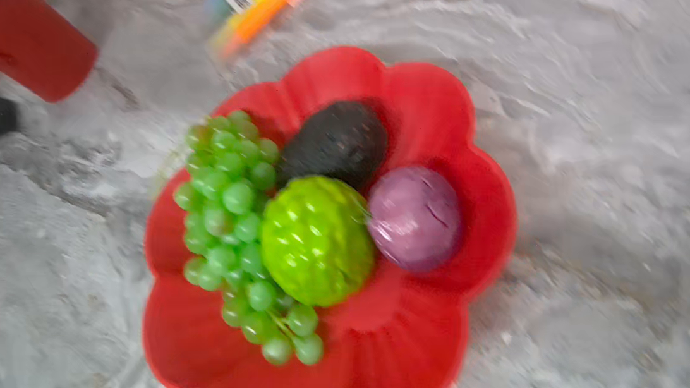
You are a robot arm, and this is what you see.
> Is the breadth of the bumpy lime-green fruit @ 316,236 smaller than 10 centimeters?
Yes.
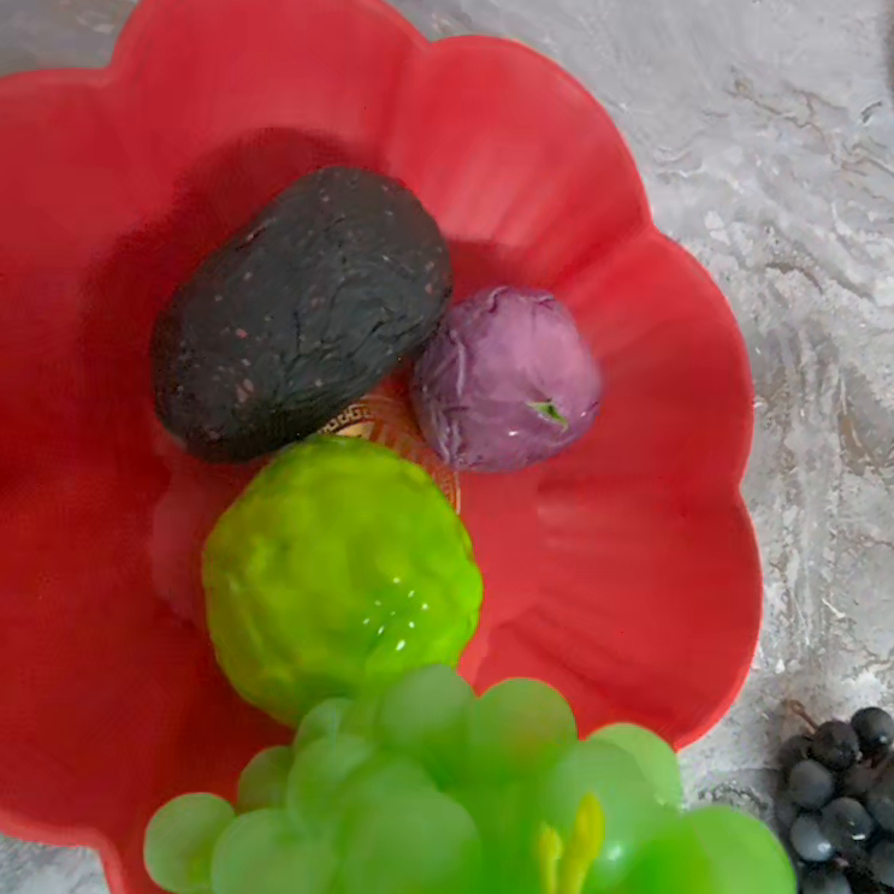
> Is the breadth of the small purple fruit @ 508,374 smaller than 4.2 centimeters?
No.
